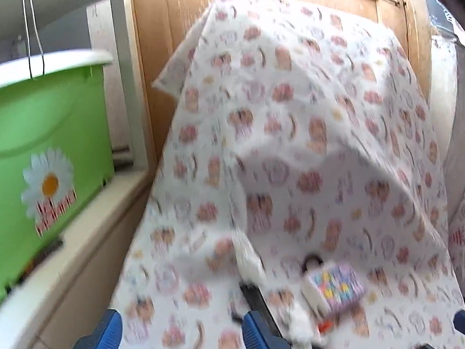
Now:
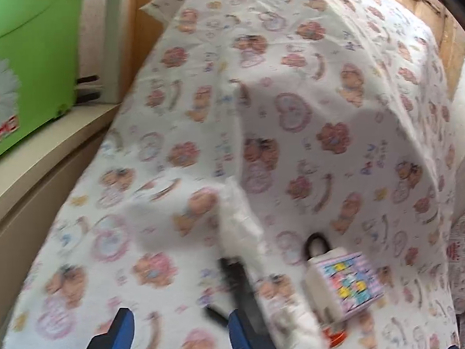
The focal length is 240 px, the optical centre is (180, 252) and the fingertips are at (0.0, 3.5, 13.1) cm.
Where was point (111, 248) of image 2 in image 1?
[166, 284]
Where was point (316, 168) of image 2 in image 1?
[300, 207]
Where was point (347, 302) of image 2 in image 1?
[332, 300]
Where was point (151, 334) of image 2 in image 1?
[198, 336]
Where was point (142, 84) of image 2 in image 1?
[168, 159]
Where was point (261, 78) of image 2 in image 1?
[250, 151]
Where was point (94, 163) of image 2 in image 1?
[143, 225]
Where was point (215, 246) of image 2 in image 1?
[237, 275]
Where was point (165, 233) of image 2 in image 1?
[201, 271]
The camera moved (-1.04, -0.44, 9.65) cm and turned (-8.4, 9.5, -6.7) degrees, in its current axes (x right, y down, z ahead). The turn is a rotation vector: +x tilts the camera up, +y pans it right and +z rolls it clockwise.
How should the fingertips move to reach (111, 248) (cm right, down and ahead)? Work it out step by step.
Same point in image 1: (166, 284)
Lens distortion: too large to triangulate
Depth by eye ≈ 17.0 cm
Right of the camera = (x - centre x) * depth / focal length = (111 - 180) * 17.0 / 240 = -4.9 cm
Down from the camera = (y - centre y) * depth / focal length = (248 - 252) * 17.0 / 240 = -0.3 cm
From the fingertips = (right, down, depth) - fingertips = (-4.9, -0.3, 17.0) - (0.0, 3.5, 13.1) = (-4.9, -3.8, 3.9) cm
Between the fingers? no
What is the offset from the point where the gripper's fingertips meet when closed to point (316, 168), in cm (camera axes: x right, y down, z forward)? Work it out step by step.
Same point in image 1: (300, 207)
Lens distortion: too large to triangulate
Depth by eye ≈ 18.0 cm
Right of the camera ≈ 12.1 cm
Down from the camera ≈ -7.5 cm
From the fingertips = (right, down, depth) - fingertips = (12.1, -7.5, 18.0) - (0.0, 3.5, 13.1) = (12.1, -11.0, 4.9) cm
Between the fingers? no
